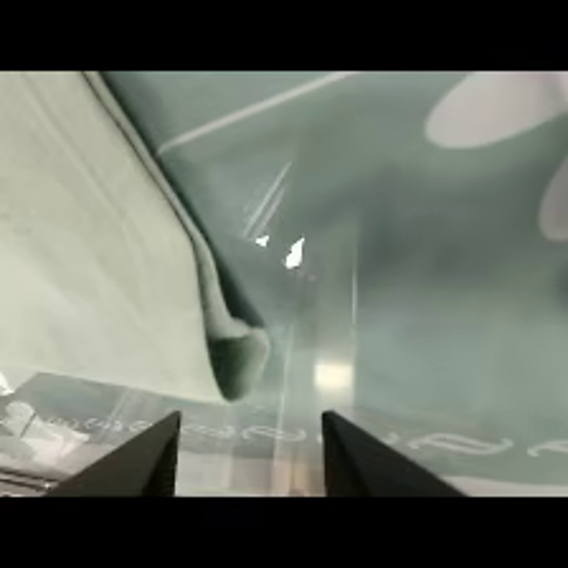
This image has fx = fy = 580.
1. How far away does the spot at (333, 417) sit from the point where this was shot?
~7.4 inches
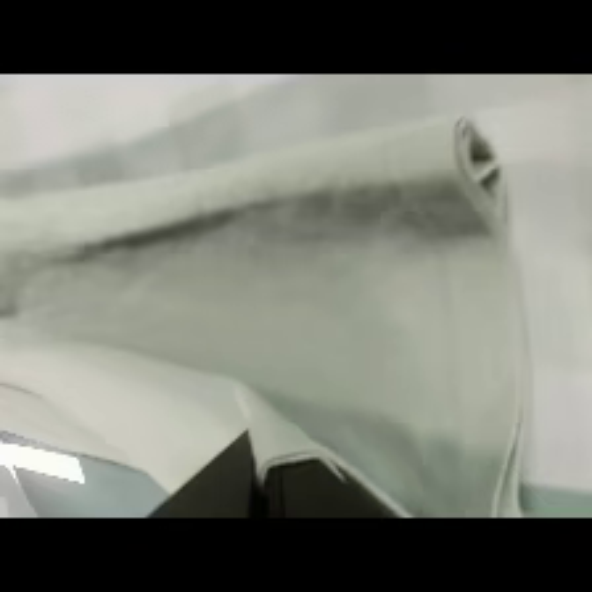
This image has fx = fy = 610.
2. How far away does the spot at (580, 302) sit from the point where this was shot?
~7.7 inches
